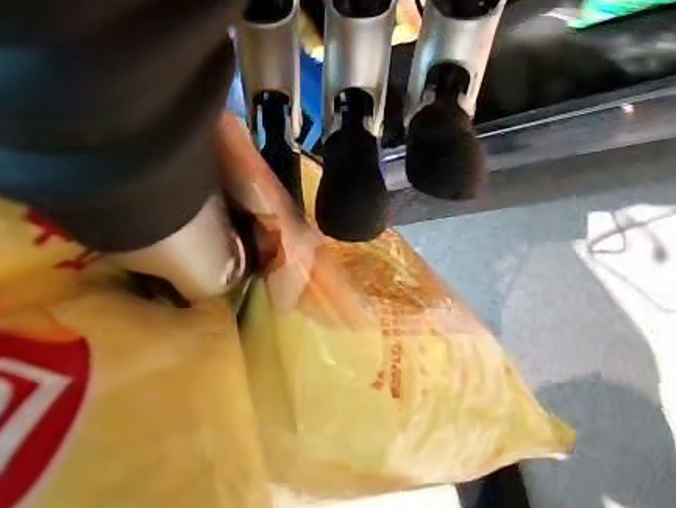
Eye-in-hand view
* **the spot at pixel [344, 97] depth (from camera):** 0.131 meters
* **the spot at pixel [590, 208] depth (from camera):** 0.611 meters
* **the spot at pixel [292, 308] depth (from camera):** 0.099 meters
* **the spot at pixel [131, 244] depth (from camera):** 0.073 meters
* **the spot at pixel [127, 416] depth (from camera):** 0.071 meters
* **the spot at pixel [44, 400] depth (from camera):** 0.066 meters
